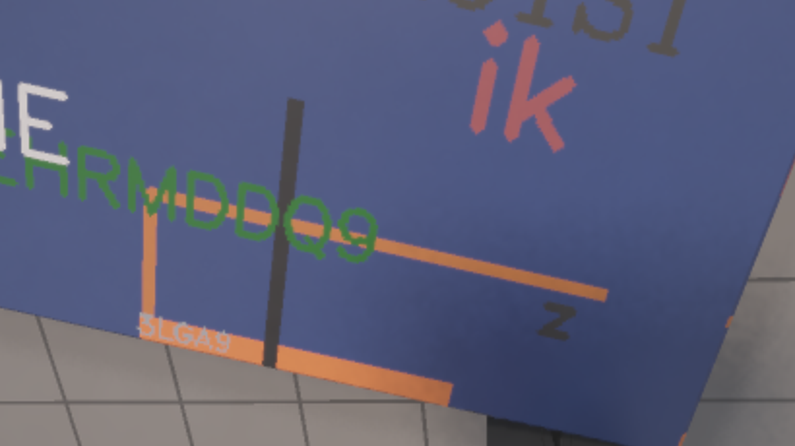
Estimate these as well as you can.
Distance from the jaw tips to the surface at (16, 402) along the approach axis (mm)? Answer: Roughly 28 mm.
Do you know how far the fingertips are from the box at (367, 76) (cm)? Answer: My estimate: 6.9 cm.
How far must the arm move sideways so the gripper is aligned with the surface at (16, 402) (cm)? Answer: Should be 11.2 cm left.
